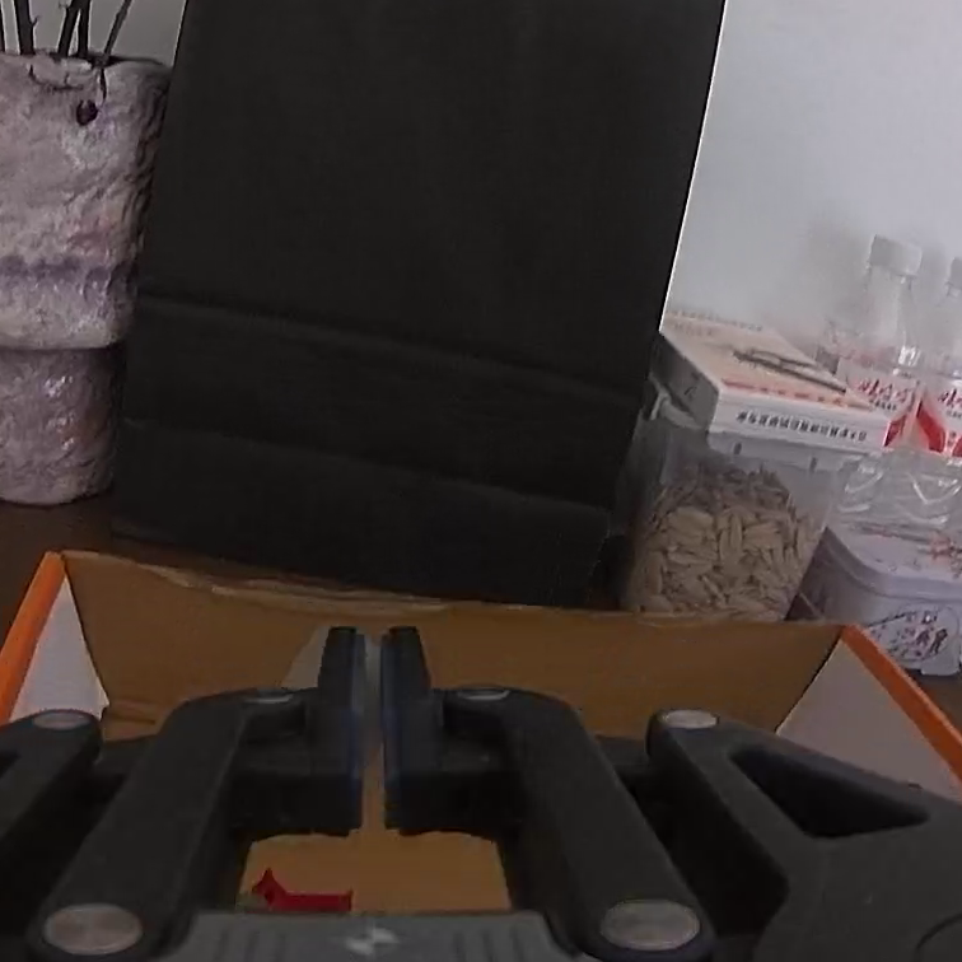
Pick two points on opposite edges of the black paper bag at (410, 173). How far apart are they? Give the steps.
Actual size: about 25.1 cm
Opposite edges: (165, 126), (680, 226)
Apparent size = sqrt((680 - 165)^2 + (226 - 126)^2) = 525 px
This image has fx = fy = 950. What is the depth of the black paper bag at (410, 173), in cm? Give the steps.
Distance from the camera = focal length * actual size / apparent size = 950 * 25.1 / 525 = 45.4 cm
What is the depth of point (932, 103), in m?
0.50
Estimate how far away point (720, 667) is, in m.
0.37
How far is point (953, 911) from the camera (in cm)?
5.3
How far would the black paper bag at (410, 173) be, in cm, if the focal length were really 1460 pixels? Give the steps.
Distance from the camera = focal length * actual size / apparent size = 1460 * 25.1 / 525 = 69.8 cm
